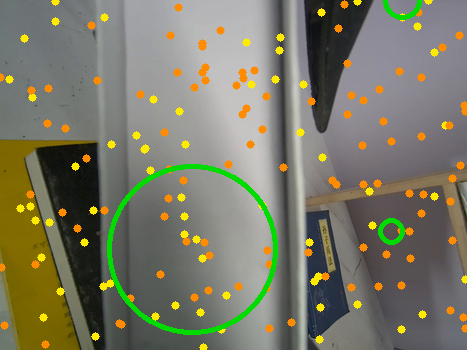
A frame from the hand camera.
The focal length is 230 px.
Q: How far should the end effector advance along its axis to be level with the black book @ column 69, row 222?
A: 80 mm or so.
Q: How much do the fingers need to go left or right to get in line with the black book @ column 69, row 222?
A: Approximately 102 mm to the left.
